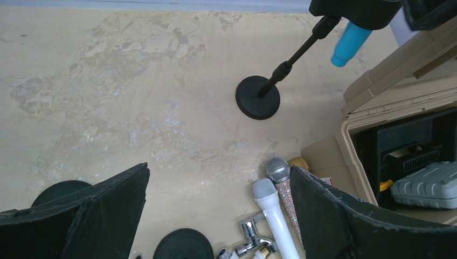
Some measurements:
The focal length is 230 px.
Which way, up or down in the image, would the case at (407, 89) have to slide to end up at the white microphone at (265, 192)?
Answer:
Down.
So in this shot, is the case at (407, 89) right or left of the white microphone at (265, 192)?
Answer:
Right.
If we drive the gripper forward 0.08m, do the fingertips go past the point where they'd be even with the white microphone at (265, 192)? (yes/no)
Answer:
No.
